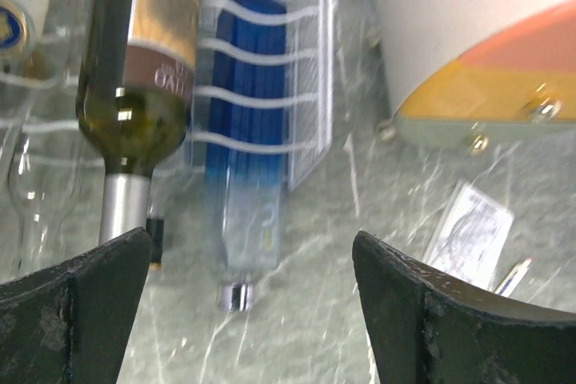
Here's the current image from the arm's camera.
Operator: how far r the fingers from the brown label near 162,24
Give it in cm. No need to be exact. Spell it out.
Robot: Sixteen centimetres.
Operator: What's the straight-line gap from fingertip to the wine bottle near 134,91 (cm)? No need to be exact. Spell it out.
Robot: Twelve centimetres.
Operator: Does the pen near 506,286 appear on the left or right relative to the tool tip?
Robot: Right.
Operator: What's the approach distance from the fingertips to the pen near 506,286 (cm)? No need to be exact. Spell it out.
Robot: Nine centimetres.
